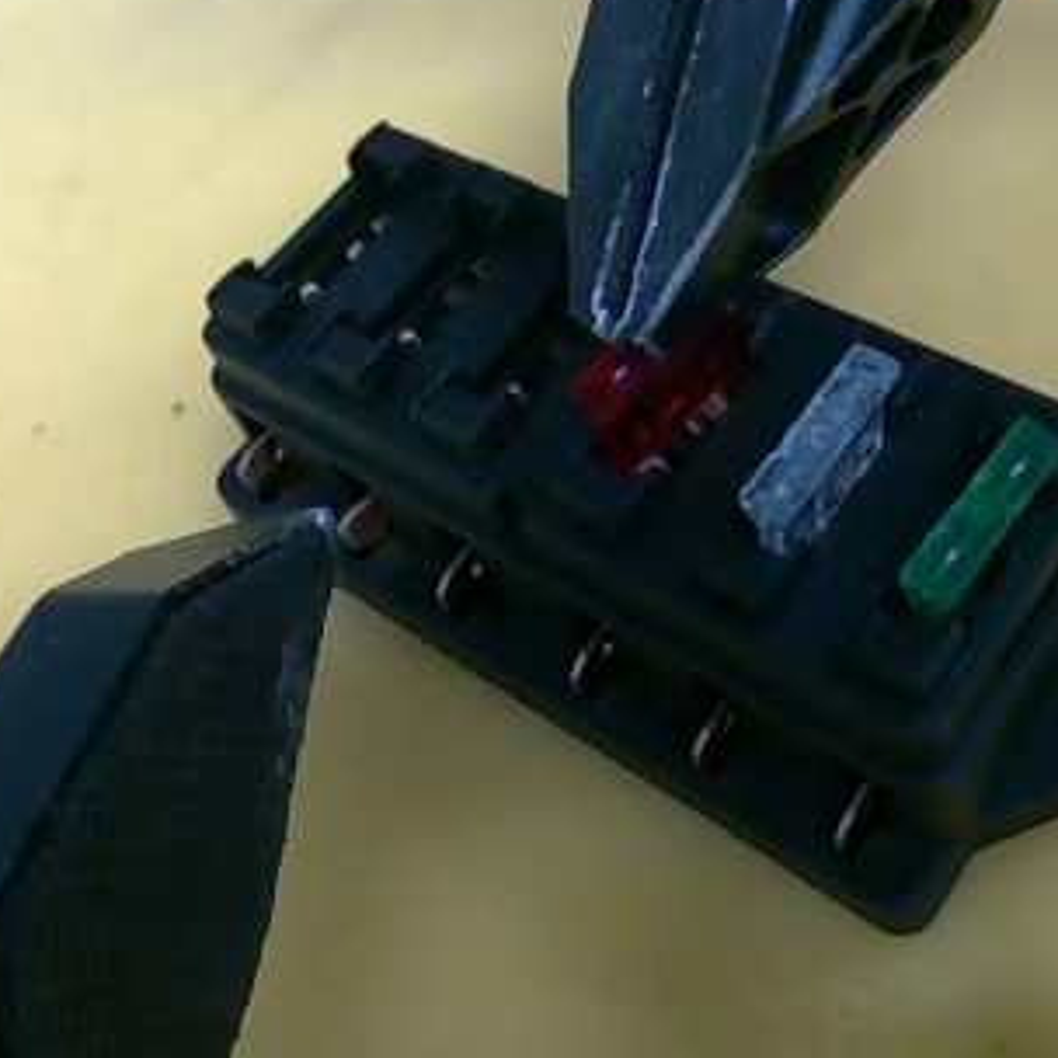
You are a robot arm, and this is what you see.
For someone looking through this camera's viewfinder, is the grey fuse seen at (823, 443) on their right or left?
[A] left
[B] right
Answer: [B] right
If the red fuse seen at (638, 395) were nudged slightly to the left from the camera's view, would the red fuse seen at (638, 395) and the grey fuse seen at (823, 443) end up closer together or further apart?
[A] further apart
[B] closer together
Answer: [A] further apart
Tap the red fuse seen at (638, 395) on its left side, camera view. Does the red fuse seen at (638, 395) end up closer or farther, relative to the green fuse seen at (983, 520)?
[A] farther
[B] closer
Answer: [B] closer
